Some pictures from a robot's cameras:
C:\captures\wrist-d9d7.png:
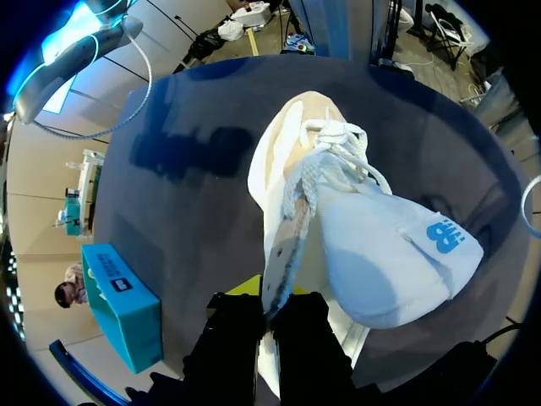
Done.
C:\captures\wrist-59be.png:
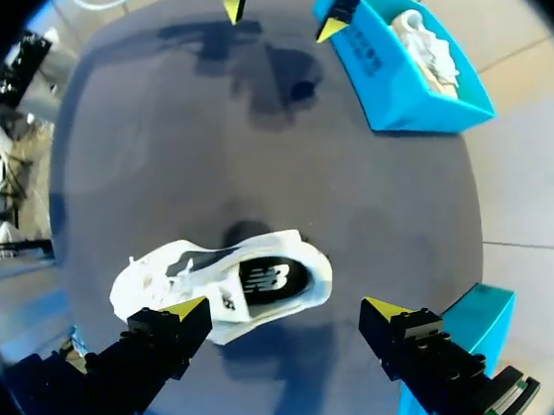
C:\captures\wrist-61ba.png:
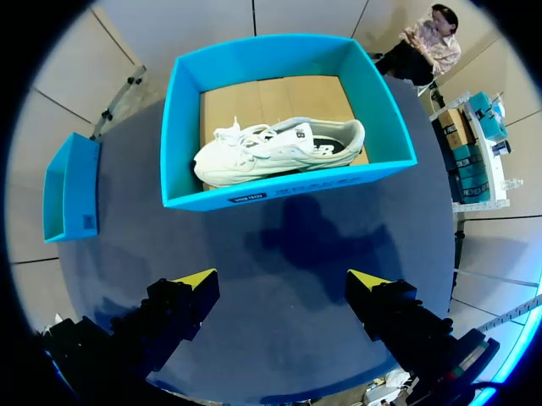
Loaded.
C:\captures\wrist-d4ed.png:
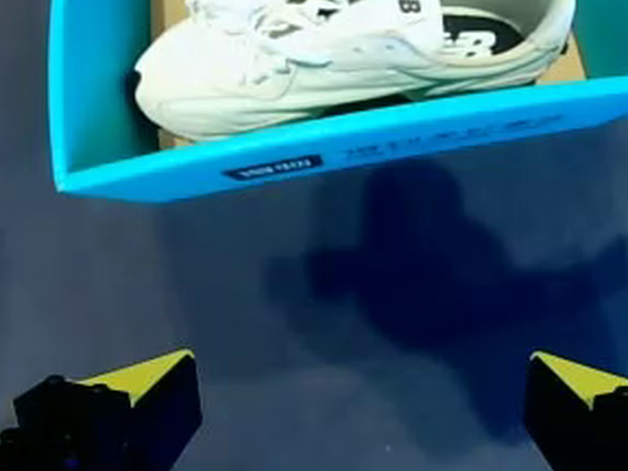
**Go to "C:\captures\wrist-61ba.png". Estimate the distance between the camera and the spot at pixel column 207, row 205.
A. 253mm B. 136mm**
A

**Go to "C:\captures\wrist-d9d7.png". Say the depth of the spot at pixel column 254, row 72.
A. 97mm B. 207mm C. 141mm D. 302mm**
D

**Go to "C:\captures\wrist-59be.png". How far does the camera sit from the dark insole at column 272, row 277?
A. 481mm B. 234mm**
B

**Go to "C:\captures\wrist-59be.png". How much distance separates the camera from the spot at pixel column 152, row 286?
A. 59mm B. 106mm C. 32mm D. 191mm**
D

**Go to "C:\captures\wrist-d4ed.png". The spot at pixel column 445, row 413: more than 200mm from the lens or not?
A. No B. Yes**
B

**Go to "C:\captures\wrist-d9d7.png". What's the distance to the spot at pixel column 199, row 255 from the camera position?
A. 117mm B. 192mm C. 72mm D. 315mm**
D

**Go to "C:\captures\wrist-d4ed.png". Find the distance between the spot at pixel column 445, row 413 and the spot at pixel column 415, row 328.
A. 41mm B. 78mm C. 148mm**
B

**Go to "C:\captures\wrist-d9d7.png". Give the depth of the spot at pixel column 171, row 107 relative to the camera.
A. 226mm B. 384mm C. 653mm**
B

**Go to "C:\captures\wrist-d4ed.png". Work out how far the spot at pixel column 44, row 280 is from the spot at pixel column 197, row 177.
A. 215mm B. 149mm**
A

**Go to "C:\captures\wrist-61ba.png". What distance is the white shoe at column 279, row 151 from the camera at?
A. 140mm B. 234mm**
B

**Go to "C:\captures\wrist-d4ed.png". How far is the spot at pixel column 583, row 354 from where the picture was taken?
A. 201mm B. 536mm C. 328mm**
C

